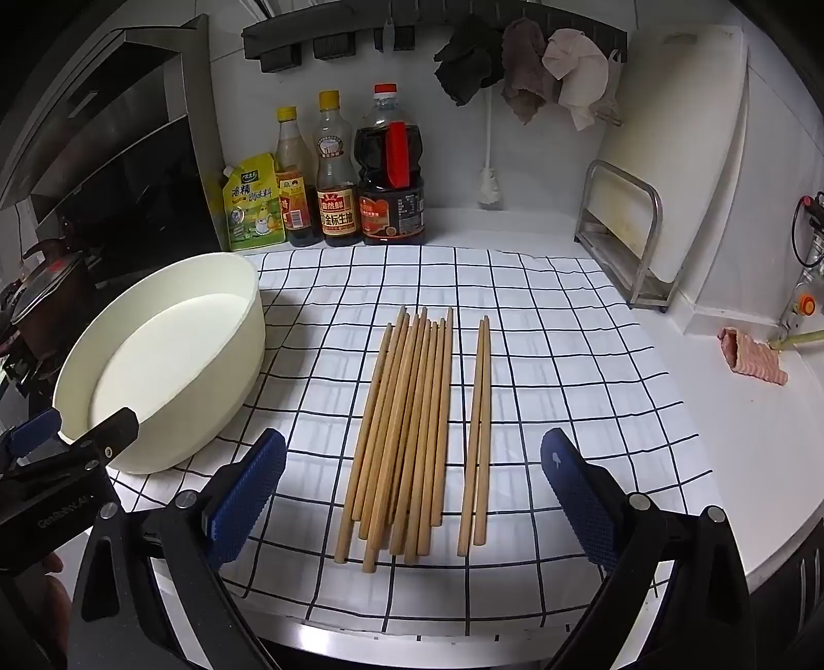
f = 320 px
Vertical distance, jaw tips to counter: 9.7 cm
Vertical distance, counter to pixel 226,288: 3.5 cm
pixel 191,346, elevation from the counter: 2.4 cm
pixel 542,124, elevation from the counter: 20.6 cm
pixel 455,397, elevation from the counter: 0.0 cm
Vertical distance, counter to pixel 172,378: 2.3 cm
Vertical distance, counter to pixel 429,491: 0.0 cm
